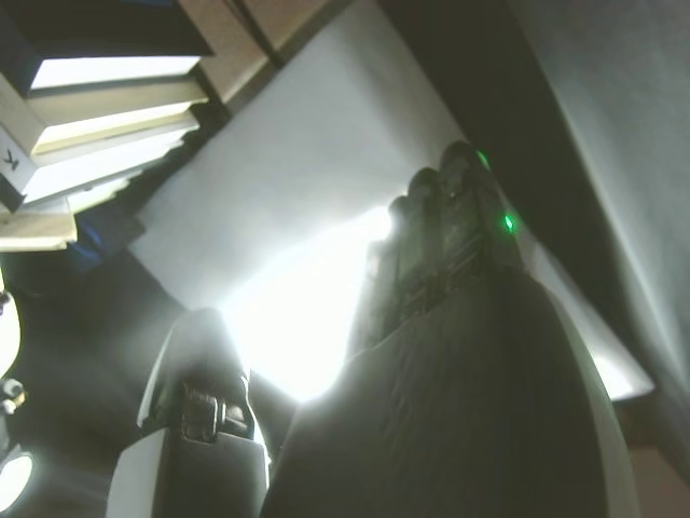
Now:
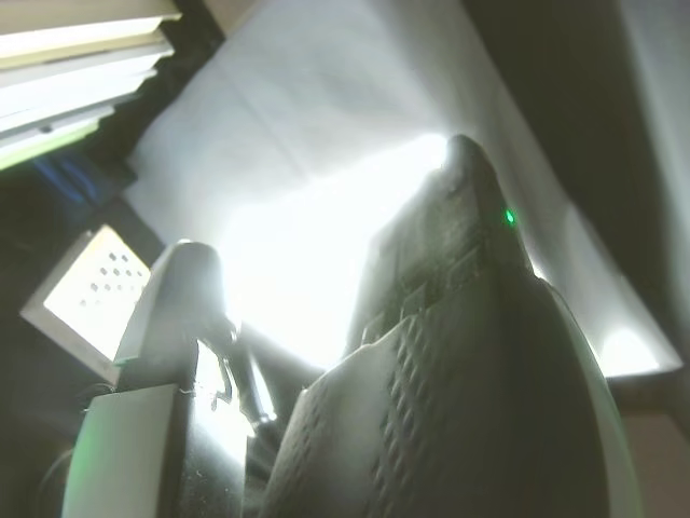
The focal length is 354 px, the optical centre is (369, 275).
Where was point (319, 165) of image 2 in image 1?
[317, 216]
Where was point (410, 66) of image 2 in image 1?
[392, 135]
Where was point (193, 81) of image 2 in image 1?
[206, 147]
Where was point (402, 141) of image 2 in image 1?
[388, 194]
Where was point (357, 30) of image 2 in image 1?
[349, 108]
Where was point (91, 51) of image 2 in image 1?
[137, 128]
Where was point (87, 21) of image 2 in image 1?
[140, 106]
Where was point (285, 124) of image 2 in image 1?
[287, 182]
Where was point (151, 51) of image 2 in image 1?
[181, 126]
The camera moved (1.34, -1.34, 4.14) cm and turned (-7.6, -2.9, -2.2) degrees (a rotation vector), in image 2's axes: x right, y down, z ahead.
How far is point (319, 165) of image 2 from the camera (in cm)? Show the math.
Same point in image 1: (317, 216)
Lens distortion: small
With the camera's turn undone = (317, 216) rotated by (7.6, 2.9, 2.2) degrees = (337, 165)
Shift in x = 337 - 319 = 18 px
Pixels from centre = 337 - 369 = -32 px
Depth = (focal length × move right - pixels from centre × move ahead) / shift = (354 × 1.34 - (-32) × 4.14) / 18 = (474.36 - (-132.48)) / 18 = 606.84 / 18 = 33.7 cm
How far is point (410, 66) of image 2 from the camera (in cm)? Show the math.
Same point in image 1: (392, 135)
Lens distortion: small
With the camera's turn undone = (392, 135) rotated by (7.6, 2.9, 2.2) degrees = (419, 78)
Shift in y = 78 - 66 = 12 px
Pixels from centre = 78 - 275 = -197 px
Depth = (focal length × move down - pixels from centre × move ahead) / shift = (354 × (-1.34) - (-197) × 4.14) / 12 = (-474.36 - (-815.58)) / 12 = 341.22 / 12 = 28.4 cm
